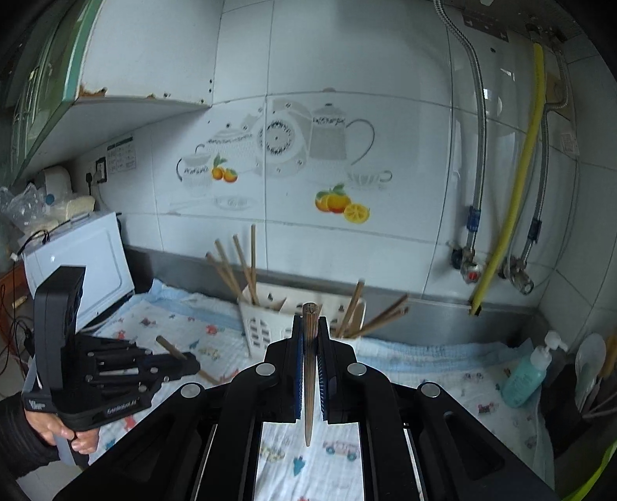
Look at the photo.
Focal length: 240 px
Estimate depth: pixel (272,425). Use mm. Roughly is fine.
291 millimetres.

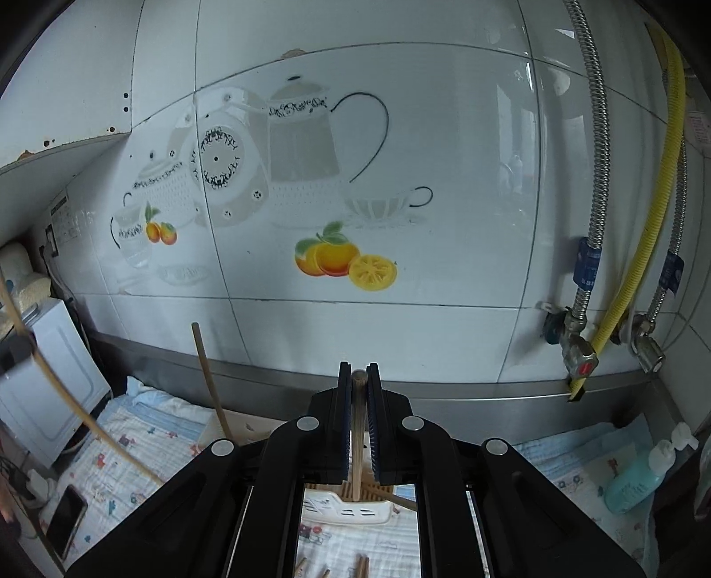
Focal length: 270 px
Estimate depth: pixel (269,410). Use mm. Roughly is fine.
367 millimetres.

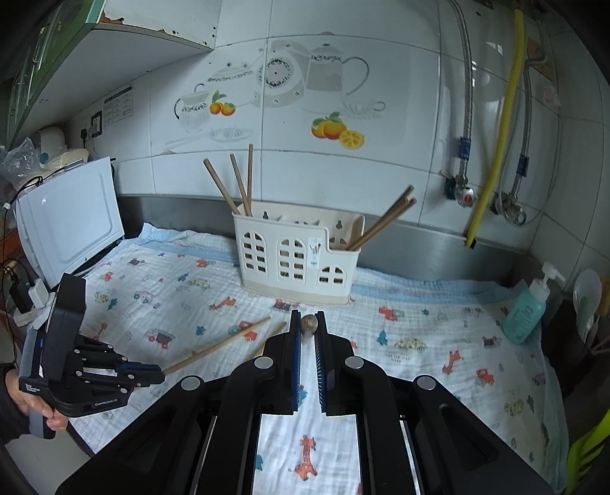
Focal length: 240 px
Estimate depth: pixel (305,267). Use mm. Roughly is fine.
353 millimetres.

